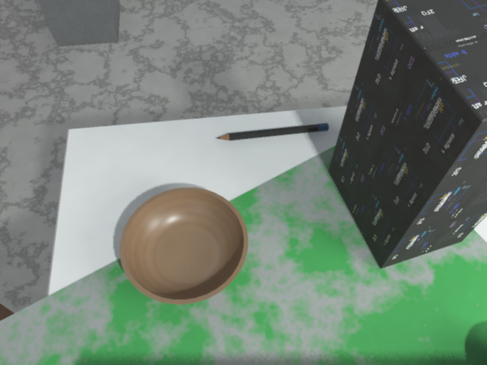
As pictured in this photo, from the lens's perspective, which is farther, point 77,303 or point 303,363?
point 77,303

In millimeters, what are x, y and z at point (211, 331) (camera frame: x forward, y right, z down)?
(295, -21, 99)

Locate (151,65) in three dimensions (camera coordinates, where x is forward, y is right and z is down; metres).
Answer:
(1.363, -0.280, -0.357)

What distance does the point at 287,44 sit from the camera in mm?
1419

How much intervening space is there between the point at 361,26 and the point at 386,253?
4.355ft

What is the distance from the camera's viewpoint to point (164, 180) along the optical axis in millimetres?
360

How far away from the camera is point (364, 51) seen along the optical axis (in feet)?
0.850

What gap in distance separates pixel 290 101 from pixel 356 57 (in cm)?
28.6

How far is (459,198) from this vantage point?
0.827ft

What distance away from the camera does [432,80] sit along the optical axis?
207 millimetres

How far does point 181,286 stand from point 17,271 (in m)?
0.847

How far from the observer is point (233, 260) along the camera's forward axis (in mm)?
308

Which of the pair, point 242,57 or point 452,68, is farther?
point 242,57

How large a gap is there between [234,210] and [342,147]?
0.297 ft

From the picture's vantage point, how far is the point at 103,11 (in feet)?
4.327

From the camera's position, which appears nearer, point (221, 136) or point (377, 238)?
point (377, 238)

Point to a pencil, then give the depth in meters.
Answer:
(275,131), 0.380 meters

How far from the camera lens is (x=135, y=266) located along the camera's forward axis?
0.303 metres
